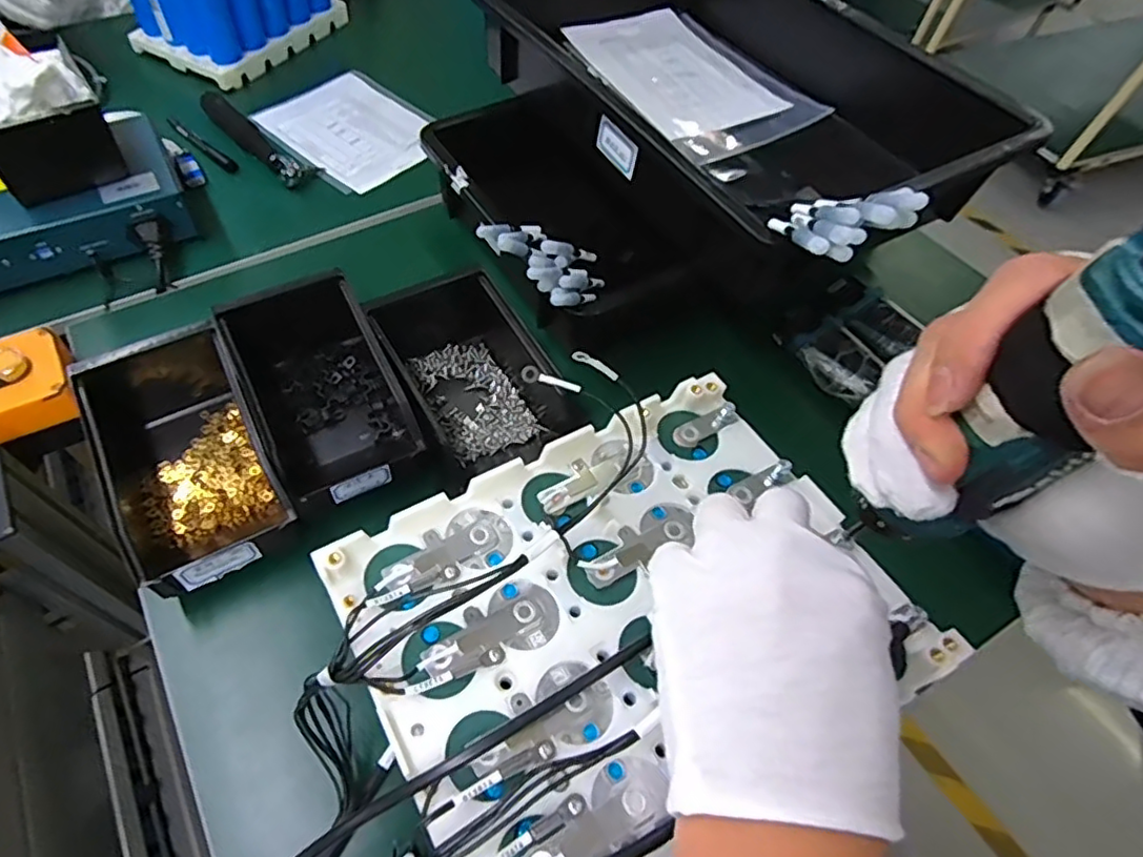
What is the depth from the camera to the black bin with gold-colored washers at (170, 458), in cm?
45.5
